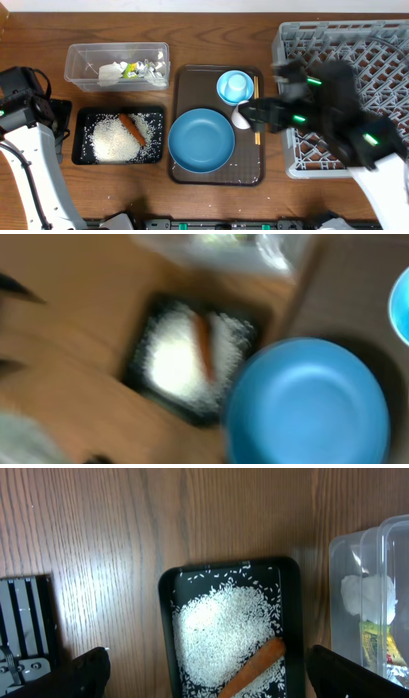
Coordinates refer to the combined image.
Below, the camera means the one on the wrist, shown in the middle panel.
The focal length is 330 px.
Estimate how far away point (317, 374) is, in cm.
41.8
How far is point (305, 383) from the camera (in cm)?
42.8
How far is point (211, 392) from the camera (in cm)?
50.8
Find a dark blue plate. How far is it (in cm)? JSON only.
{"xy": [307, 425], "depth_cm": 41.5}
